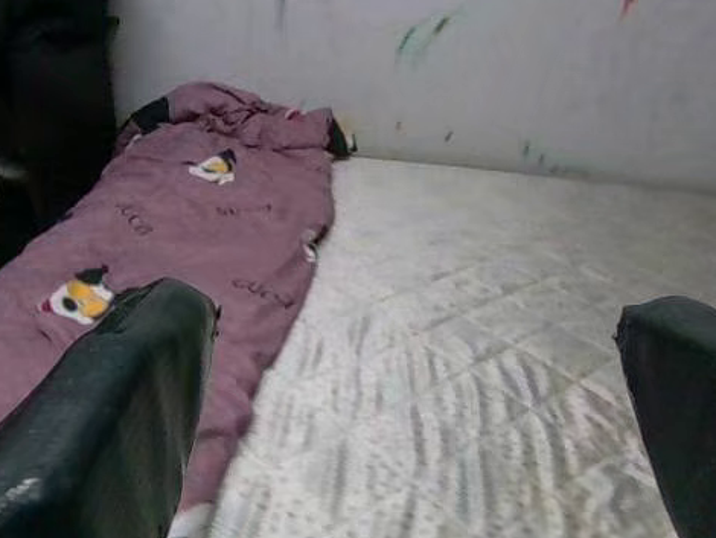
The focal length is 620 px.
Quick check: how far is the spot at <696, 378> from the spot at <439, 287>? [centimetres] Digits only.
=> 88
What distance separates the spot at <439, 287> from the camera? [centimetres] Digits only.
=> 96
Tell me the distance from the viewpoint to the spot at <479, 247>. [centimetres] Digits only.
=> 109
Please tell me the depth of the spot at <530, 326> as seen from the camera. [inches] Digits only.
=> 34
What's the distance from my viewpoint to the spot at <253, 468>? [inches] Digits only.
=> 24
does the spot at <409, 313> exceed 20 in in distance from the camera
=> Yep.
